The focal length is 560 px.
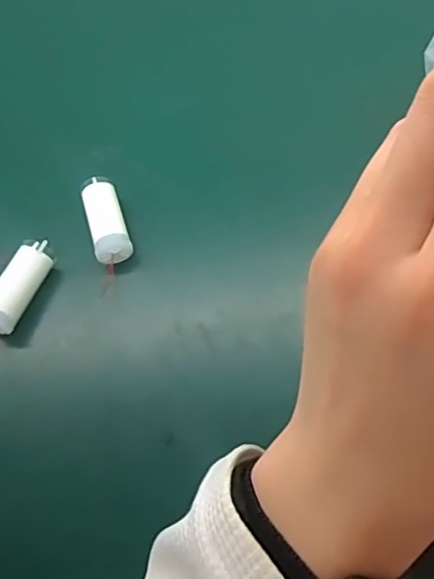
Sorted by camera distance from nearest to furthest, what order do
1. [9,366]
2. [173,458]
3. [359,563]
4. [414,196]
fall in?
[414,196]
[359,563]
[173,458]
[9,366]

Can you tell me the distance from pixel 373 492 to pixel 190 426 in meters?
0.167

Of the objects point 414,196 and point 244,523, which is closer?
point 414,196

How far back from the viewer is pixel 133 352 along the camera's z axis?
12.46 inches

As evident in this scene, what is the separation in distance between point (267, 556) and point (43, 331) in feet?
0.745

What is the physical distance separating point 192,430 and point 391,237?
0.655 ft

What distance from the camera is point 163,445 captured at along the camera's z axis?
0.297m

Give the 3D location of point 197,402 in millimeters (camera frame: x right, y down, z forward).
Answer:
(-10, 59, 303)

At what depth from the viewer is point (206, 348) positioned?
12.25 inches

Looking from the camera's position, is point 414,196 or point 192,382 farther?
point 192,382

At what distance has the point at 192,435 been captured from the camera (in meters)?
0.297

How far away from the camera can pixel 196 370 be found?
1.010 feet

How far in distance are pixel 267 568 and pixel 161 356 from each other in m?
0.174

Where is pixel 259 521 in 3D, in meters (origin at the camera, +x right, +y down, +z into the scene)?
(0.012, 0.063, 0.158)

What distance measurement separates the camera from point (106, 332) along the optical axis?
0.327 metres

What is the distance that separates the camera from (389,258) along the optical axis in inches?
4.86

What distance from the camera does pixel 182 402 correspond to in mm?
302

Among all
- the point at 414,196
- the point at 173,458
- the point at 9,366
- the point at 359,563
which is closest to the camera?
the point at 414,196

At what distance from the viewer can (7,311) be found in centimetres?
31.7

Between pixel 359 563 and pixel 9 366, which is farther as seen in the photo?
pixel 9 366

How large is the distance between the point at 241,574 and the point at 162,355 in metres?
0.170

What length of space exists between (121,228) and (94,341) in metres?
0.067

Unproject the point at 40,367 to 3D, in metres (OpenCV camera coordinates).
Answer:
(-0.097, 0.043, 0.325)
